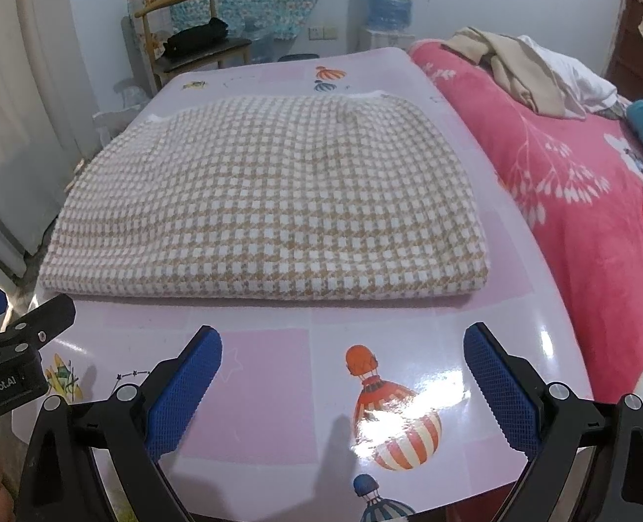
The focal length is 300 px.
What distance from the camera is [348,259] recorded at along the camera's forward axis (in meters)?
0.19

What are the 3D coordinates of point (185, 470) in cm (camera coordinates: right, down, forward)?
(-8.2, 12.2, 13.3)

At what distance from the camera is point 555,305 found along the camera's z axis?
0.17 metres

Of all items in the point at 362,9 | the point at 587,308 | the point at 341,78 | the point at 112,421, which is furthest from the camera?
the point at 362,9

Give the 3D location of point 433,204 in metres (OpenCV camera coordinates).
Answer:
(0.081, -0.041, 0.207)

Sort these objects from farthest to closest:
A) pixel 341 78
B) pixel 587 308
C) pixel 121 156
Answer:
pixel 341 78, pixel 121 156, pixel 587 308

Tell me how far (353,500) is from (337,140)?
0.902 feet

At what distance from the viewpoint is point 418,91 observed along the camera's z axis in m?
0.39

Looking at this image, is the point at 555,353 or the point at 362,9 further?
the point at 362,9

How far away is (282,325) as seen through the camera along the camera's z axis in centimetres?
18.6

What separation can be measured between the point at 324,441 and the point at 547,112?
1.598 ft

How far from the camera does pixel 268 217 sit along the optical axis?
20.8cm

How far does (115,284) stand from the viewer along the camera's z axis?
19.2cm

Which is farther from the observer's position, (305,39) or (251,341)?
(305,39)

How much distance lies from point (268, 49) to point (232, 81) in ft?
3.72

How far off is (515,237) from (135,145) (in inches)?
16.36

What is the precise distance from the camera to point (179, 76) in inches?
21.55

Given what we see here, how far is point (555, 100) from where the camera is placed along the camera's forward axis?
0.32 m

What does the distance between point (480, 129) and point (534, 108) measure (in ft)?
0.37

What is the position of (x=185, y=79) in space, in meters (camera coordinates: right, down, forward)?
(-0.307, -0.389, 0.527)

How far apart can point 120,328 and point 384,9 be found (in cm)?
157.0

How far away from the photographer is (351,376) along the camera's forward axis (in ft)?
0.54

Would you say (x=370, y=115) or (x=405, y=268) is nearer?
(x=405, y=268)
